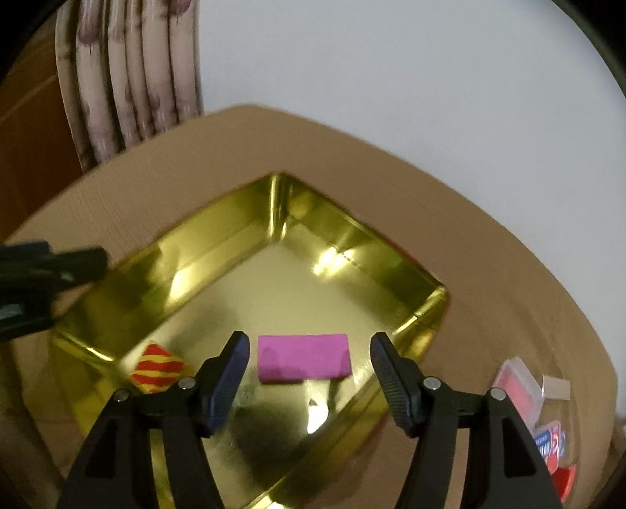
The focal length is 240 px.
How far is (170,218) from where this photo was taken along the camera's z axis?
227 mm

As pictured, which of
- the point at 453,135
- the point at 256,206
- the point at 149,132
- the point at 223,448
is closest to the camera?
the point at 223,448

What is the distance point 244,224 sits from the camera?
0.207m

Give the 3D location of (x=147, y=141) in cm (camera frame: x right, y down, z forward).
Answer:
(-32.1, -24.8, 35.3)

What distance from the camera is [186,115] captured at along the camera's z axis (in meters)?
0.626

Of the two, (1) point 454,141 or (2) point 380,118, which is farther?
(2) point 380,118

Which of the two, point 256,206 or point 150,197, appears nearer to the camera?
point 256,206

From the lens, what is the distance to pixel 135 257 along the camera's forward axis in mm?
137

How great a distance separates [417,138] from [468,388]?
1.206ft

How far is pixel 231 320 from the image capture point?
0.169 metres

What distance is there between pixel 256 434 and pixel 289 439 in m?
0.022

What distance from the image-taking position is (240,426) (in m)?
0.127

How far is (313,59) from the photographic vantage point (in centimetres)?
33.7

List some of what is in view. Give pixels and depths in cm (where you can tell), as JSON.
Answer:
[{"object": "small white card", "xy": [556, 388]}, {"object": "flat magenta rectangular block", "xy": [303, 357], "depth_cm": 14.3}]

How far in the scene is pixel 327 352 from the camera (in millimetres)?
146

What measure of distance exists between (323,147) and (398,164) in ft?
0.397

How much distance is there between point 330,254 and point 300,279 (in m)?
0.037

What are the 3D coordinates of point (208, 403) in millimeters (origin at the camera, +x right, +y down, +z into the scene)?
(-32, 44, 63)
